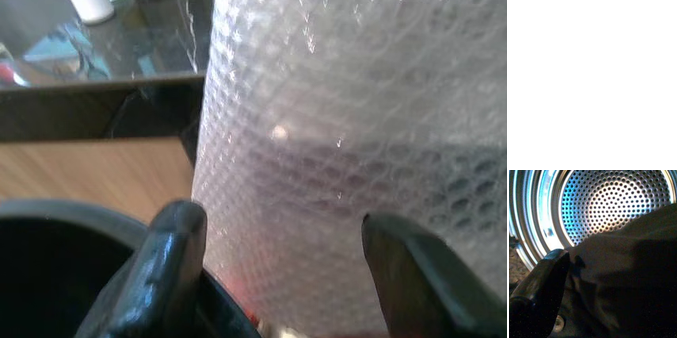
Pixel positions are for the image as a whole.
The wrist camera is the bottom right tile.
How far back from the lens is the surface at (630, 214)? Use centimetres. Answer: Close to 40.6 centimetres.
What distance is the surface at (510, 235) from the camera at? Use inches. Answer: Approximately 15.8 inches.
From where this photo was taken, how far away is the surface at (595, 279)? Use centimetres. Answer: Roughly 9.4 centimetres.
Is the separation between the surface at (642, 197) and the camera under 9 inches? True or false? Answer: false
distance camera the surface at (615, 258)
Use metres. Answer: It's 0.089 metres away.
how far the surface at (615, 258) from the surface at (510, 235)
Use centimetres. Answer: Straight line: 40.2 centimetres.
